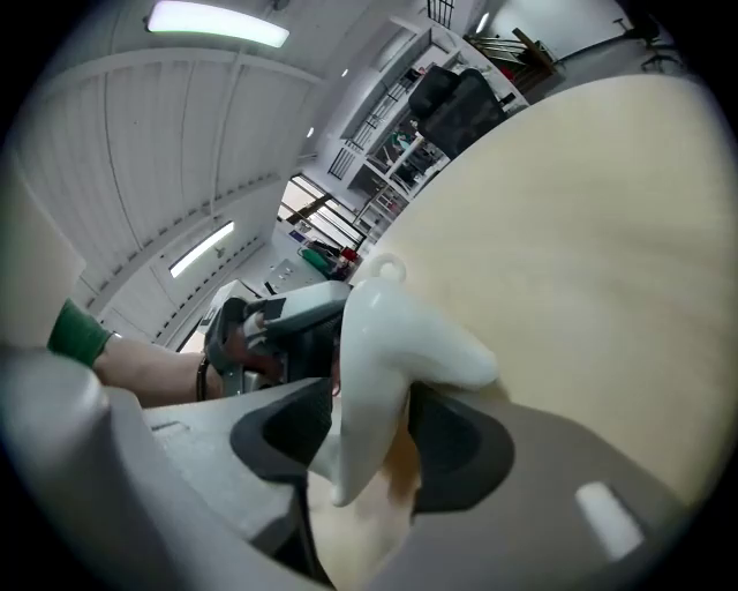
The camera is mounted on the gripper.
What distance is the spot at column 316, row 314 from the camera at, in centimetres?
11.3 cm.
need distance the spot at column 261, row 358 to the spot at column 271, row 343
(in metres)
I get 0.023 m.
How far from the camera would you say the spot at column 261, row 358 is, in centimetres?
13.0 cm.
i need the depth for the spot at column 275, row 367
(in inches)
Maybe 5.2 in.
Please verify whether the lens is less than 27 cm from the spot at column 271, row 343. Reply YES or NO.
YES
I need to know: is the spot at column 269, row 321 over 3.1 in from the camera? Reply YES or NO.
YES
